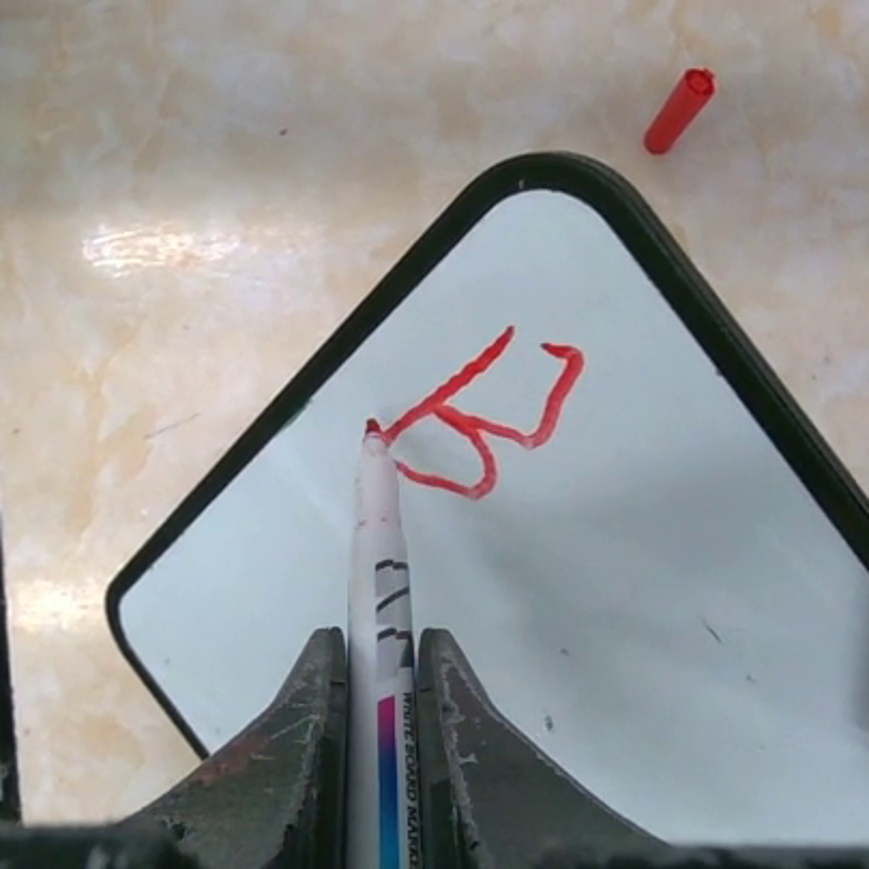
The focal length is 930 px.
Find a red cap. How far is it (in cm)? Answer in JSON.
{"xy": [676, 110], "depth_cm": 32.1}
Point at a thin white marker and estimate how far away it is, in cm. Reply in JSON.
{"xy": [378, 539], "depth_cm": 15.5}
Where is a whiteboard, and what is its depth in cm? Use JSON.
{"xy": [666, 623], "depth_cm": 17.4}
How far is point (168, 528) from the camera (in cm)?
24.9
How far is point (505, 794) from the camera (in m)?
0.081
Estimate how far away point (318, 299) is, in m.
0.328
